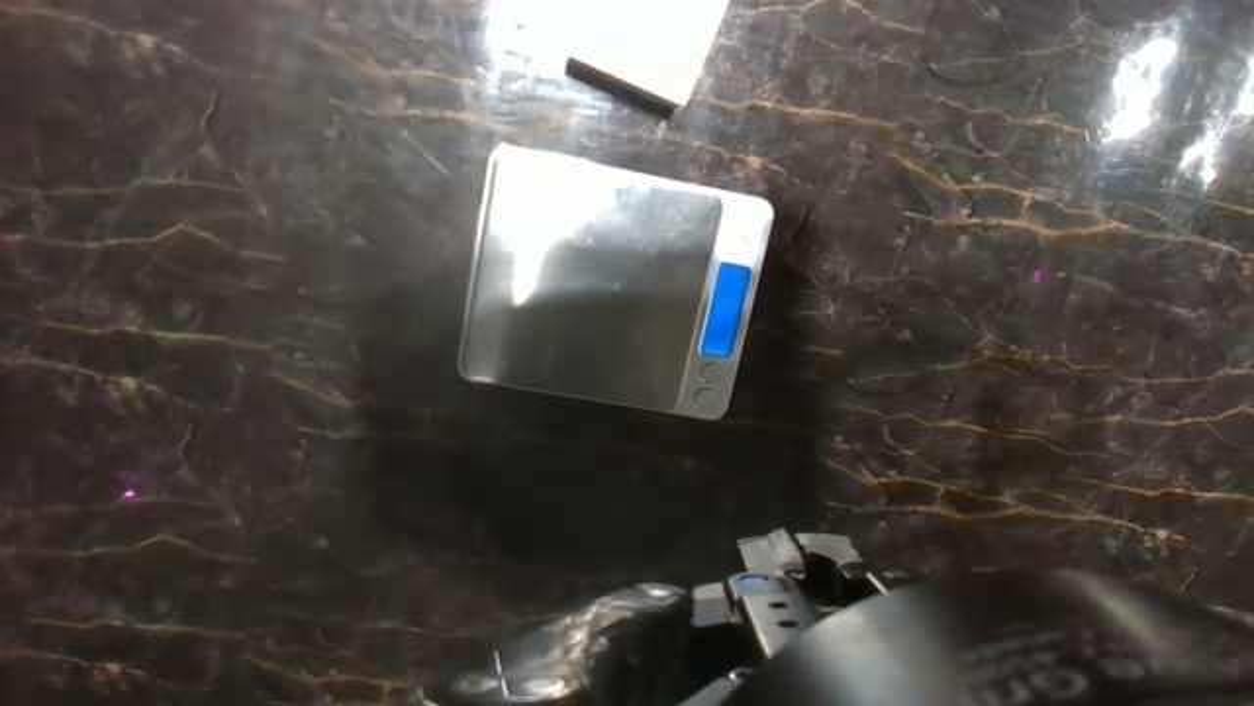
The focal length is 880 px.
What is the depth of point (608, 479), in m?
0.430
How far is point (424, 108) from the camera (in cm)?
37.8
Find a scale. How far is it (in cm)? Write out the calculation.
Pixel: (618, 279)
Opposite edges: (472, 259), (752, 308)
Span in the image = √((752 - 472)² + (308 - 259)²) = 284 px
Real span ≈ 12.8 cm
Distance from the camera = focal length × real span / span in the image = 880 × 12.8 / 284 = 39.7 cm
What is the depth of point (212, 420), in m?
0.405
